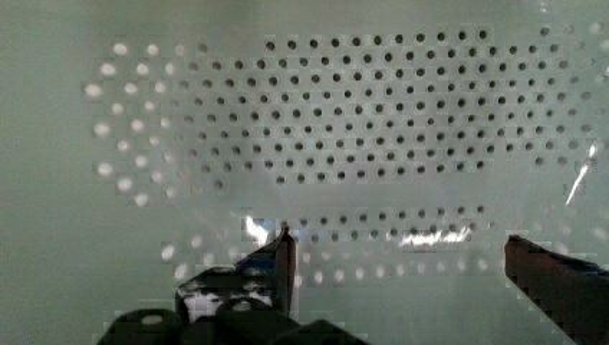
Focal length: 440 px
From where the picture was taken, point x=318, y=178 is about 20.5 cm away.
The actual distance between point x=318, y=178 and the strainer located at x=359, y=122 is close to 3.2 cm.
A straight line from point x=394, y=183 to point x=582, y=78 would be 9.6 cm long.
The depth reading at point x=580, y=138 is 20.2 cm.
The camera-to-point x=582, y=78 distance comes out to 20.0 cm.
